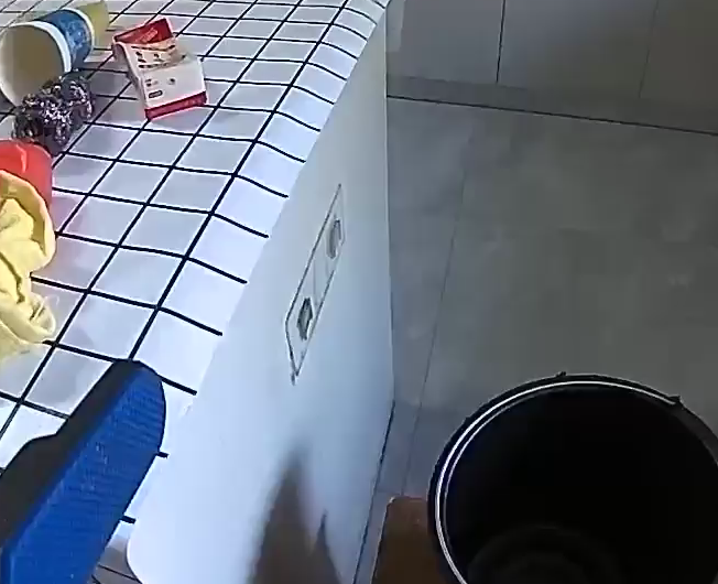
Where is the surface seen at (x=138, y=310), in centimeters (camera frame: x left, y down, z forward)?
(11.5, 1.2, 33.9)

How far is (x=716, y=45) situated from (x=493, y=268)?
951mm

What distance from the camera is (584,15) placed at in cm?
168.6

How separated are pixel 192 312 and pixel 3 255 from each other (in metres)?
0.10

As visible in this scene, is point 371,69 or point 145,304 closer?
point 145,304

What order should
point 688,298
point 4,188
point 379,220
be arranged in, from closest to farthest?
1. point 4,188
2. point 379,220
3. point 688,298

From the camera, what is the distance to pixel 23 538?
7.5 cm

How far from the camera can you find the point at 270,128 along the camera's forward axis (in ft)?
1.49

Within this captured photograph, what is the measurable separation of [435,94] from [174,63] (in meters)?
1.64

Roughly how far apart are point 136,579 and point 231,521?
0.17 metres

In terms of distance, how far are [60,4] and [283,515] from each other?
571 millimetres

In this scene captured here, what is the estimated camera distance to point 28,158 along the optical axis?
36.6 cm

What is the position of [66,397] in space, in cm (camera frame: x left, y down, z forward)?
(14.0, 5.4, 30.1)

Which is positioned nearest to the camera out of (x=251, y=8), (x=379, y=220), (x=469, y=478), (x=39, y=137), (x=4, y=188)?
(x=4, y=188)

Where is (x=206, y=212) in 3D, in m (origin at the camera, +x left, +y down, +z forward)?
(0.091, -0.045, 0.393)

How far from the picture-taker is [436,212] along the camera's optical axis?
1.67 meters

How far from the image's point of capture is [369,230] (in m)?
0.82

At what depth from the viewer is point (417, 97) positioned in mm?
2027

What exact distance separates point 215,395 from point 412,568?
1.356 feet

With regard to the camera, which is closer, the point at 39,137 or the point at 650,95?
the point at 39,137

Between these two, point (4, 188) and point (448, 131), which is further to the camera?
point (448, 131)

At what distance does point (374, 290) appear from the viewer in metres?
0.92

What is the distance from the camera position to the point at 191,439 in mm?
315
